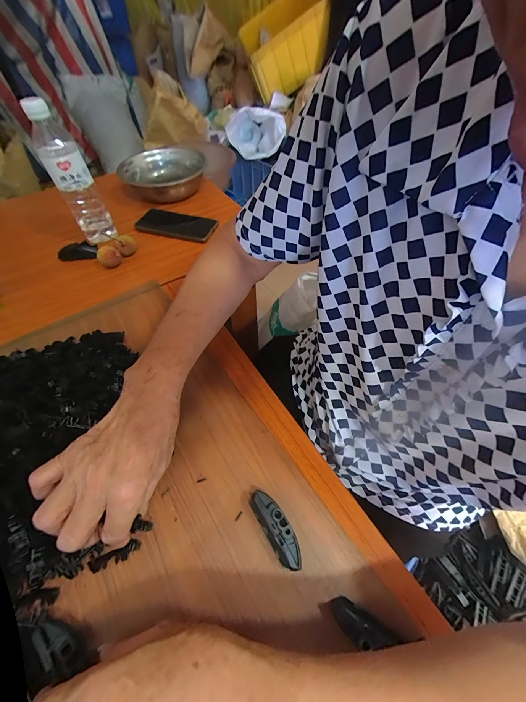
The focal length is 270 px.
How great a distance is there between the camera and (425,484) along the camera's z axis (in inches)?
11.48

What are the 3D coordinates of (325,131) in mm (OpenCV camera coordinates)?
(48, -168, 209)

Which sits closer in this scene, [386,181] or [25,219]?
[386,181]

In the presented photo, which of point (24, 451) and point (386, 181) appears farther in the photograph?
point (24, 451)

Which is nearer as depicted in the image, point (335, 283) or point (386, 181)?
point (386, 181)

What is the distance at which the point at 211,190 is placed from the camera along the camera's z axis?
2.285 ft

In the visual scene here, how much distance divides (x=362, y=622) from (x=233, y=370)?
10.64 inches

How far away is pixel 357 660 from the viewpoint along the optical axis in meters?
0.159

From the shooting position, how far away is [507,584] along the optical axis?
0.495 metres

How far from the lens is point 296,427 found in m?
0.327

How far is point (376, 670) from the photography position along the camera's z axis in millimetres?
151

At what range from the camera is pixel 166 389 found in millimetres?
247

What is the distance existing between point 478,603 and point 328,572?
0.472 meters

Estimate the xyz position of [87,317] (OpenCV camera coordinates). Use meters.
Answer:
(-0.274, -0.053, 0.424)

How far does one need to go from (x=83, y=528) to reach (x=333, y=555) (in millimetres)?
216

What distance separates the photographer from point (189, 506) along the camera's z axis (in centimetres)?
27.8

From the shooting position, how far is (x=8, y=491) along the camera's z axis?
0.245 meters

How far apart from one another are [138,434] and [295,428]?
17.4 centimetres

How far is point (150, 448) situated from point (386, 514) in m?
0.317

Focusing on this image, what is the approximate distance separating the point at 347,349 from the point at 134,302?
34.5cm

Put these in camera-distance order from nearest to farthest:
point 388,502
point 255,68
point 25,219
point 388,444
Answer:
point 388,444 < point 388,502 < point 25,219 < point 255,68

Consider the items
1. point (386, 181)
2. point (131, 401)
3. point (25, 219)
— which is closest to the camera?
point (386, 181)

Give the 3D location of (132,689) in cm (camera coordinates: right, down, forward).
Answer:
(-7.3, 18.8, 15.1)
